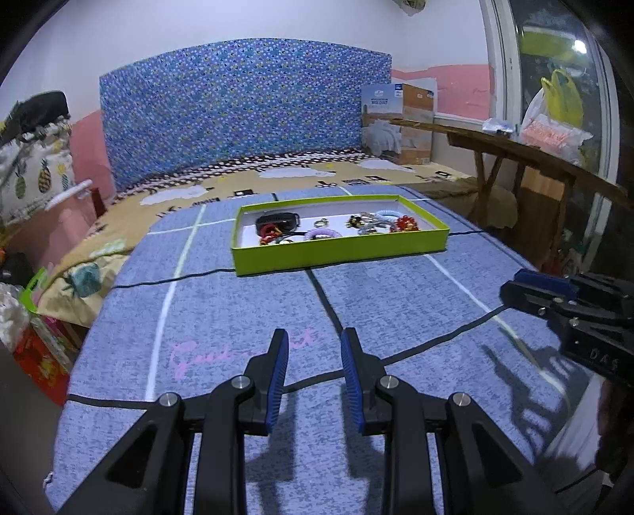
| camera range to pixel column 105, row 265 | 45 cm |
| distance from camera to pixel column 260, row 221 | 35 cm |
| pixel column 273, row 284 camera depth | 25 cm |
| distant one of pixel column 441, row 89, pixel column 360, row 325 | Pixel column 441, row 89 |
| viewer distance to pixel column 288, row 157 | 137 cm |
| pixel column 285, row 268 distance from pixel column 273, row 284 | 3 cm |
